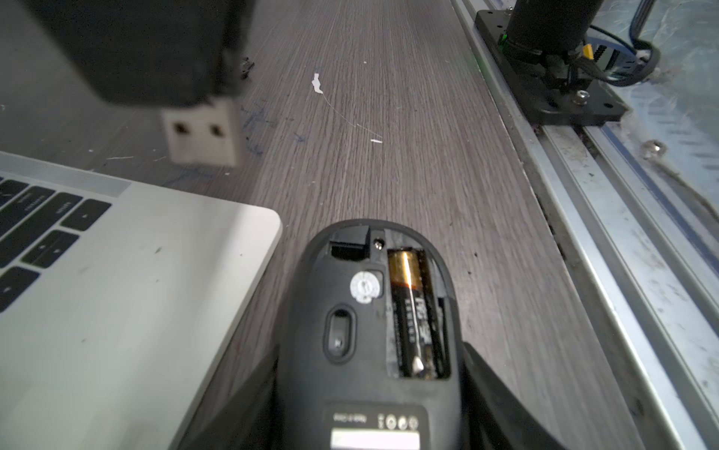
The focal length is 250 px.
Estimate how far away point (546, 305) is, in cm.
11.4
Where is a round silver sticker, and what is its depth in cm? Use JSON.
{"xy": [365, 289], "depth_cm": 8.4}
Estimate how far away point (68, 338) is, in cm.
9.7
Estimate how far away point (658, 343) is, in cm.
10.4
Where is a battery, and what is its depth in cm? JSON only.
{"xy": [415, 349], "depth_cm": 7.5}
